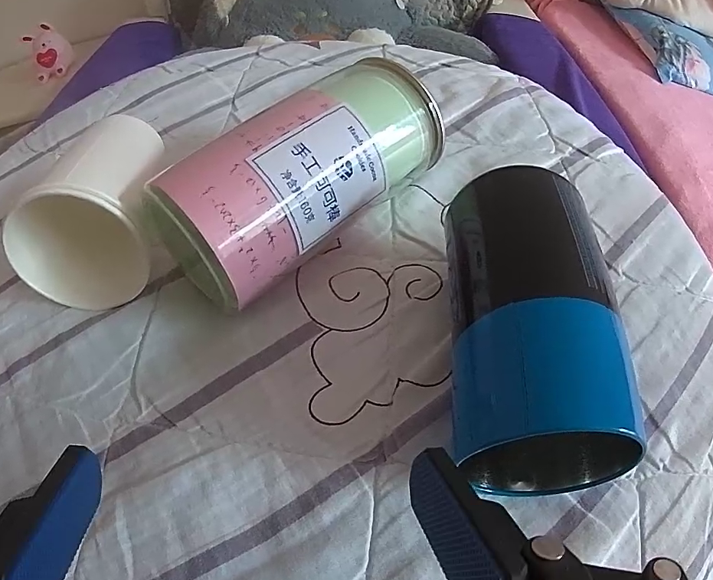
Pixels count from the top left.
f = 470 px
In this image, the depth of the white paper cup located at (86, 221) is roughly 18.0 centimetres.
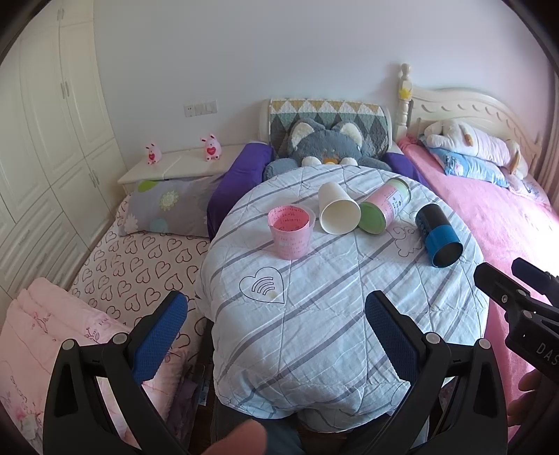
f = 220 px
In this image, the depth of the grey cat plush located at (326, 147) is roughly 96.4 centimetres.
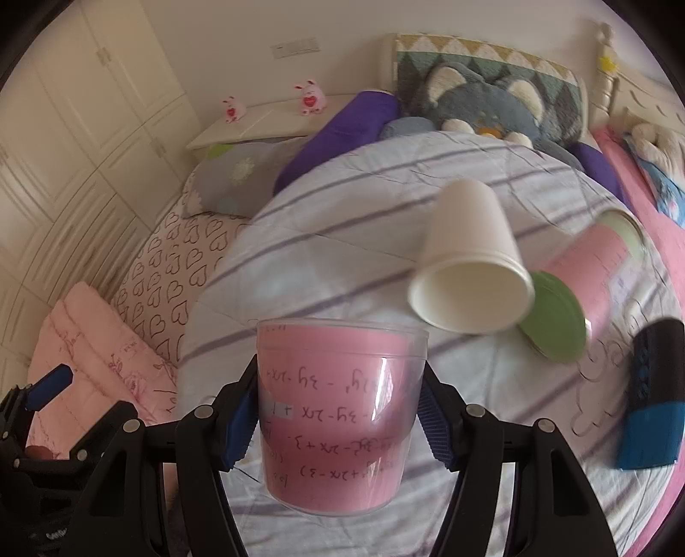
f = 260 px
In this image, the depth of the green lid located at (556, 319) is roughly 11.1 centimetres.
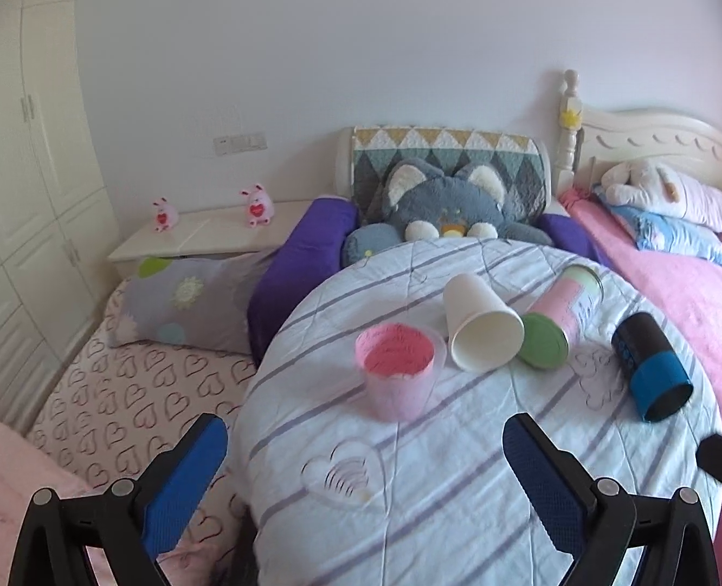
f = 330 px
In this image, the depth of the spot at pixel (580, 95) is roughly 90.1 centimetres.
